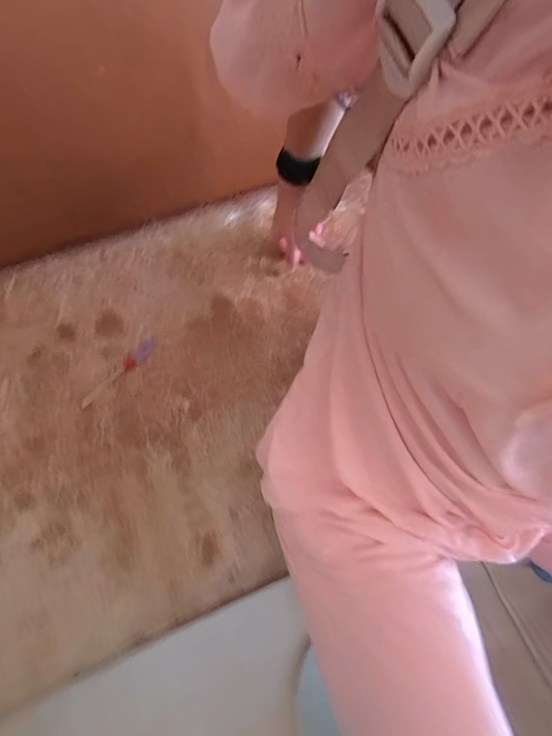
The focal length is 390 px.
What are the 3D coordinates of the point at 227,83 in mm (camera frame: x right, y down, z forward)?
(-27, -159, 216)

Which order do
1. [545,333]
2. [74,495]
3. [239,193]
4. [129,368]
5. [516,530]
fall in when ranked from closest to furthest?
[545,333] → [516,530] → [74,495] → [129,368] → [239,193]

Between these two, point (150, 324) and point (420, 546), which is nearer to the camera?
point (420, 546)

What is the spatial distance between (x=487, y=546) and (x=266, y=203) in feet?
1.97

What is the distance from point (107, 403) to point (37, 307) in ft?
0.67

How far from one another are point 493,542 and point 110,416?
17.55 inches

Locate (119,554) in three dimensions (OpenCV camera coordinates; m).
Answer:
(-0.173, 0.207, 0.431)

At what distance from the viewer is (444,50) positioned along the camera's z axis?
14.1cm

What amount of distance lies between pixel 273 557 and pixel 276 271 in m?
0.41

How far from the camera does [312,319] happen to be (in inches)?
22.81

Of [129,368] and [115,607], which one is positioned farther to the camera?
[129,368]

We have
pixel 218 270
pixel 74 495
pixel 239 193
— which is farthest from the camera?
pixel 239 193

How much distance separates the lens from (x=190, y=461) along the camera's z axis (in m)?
0.48

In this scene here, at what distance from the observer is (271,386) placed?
528 millimetres

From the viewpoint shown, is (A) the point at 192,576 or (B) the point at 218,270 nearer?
(A) the point at 192,576

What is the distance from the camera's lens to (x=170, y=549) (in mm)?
433

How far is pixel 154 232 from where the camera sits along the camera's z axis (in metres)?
0.64

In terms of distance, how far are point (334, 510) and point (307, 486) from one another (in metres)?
0.03

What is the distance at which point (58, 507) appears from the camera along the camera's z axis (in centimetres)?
45.2

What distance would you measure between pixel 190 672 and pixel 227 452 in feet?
1.03

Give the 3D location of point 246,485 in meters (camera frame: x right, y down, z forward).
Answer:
(-0.036, 0.143, 0.469)

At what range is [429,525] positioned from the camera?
34.6 centimetres

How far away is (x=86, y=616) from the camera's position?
403mm
